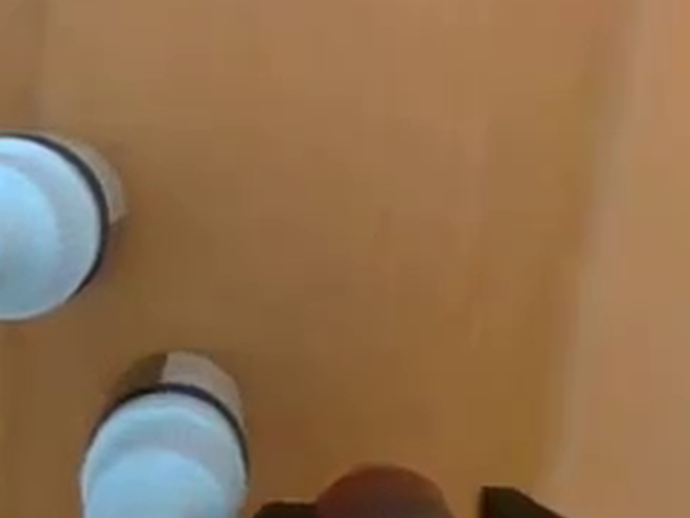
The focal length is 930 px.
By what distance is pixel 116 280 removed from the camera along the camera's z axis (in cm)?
12.0

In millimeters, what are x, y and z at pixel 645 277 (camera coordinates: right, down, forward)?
(41, 3, 129)

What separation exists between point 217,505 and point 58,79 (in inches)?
2.29

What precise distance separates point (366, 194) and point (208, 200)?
0.067 feet

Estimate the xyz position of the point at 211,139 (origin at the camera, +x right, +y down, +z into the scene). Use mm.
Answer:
(-17, -15, 120)

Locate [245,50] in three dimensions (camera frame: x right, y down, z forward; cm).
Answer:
(-1.3, -2.6, 11.9)

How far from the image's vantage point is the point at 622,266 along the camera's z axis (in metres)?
0.13

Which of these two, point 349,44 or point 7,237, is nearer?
point 7,237

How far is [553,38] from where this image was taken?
0.12 meters

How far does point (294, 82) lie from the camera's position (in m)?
0.12

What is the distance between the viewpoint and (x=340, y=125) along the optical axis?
0.400ft

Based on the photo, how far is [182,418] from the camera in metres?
0.10

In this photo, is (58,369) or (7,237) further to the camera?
(58,369)

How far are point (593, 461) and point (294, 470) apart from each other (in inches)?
1.68

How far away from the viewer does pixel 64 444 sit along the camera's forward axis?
121 millimetres

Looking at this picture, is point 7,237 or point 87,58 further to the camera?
point 87,58

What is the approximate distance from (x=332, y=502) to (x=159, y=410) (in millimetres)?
27

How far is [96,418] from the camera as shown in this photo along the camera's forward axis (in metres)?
0.12

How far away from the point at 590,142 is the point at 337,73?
0.115ft

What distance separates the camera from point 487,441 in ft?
0.42

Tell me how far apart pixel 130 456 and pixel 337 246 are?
0.04 meters
